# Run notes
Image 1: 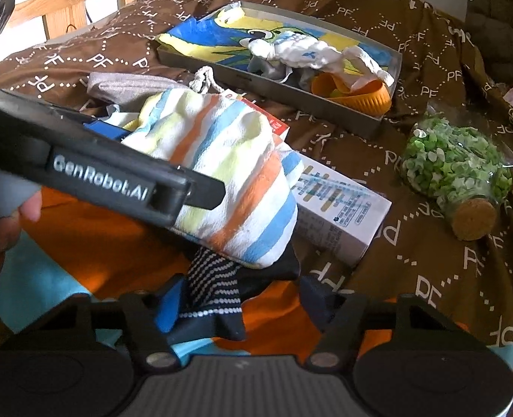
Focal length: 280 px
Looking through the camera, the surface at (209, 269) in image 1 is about 15.5 cm away.
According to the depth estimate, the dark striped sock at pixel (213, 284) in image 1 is 14.5 cm from the camera.
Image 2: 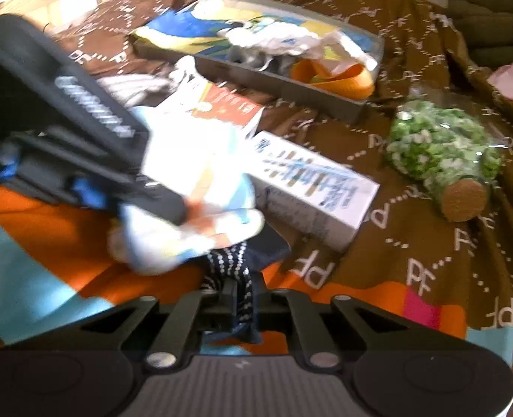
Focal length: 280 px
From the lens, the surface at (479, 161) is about 19.2 cm away.
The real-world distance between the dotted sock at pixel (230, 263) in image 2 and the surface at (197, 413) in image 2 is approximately 10.7 cm.
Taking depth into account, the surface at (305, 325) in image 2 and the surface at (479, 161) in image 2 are 23.8 cm apart.
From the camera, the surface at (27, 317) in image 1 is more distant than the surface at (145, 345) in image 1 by 5.8 cm.
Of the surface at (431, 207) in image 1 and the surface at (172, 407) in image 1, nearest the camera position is the surface at (172, 407) in image 1.
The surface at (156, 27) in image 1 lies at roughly 39.9 cm from the camera.
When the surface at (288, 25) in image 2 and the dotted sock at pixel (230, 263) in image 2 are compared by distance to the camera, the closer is the dotted sock at pixel (230, 263) in image 2.
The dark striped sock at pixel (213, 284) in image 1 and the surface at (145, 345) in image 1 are 8.7 cm apart.
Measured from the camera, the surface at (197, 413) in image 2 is 3.9 cm away.
